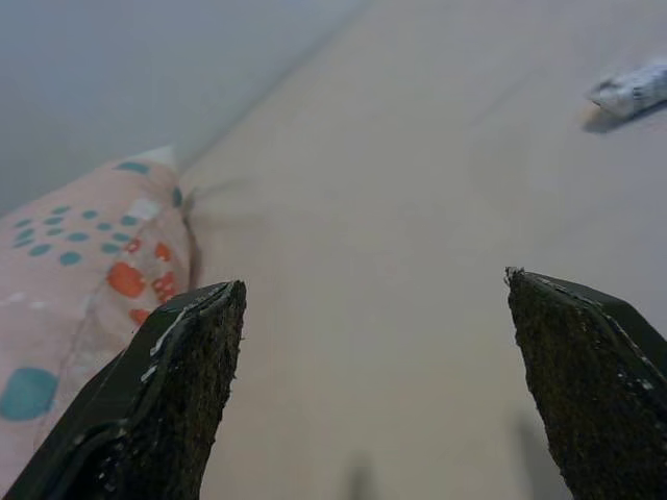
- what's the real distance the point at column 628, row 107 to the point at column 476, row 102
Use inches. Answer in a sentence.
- The Euclidean distance from the point at column 628, row 107 to the point at column 476, row 102 measures 5.0 in.
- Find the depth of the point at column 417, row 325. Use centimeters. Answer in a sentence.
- The estimated depth of the point at column 417, row 325 from the camera is 22.4 cm.
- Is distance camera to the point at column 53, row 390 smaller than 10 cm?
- No.
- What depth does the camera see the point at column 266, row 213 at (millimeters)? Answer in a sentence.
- The point at column 266, row 213 lies at roughly 439 mm from the camera.
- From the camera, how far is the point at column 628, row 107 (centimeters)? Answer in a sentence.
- Relative to the camera, the point at column 628, row 107 sits at a depth of 21.9 cm.
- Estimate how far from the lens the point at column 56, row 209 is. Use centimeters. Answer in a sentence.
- The distance between the lens and the point at column 56, row 209 is 37.4 cm.
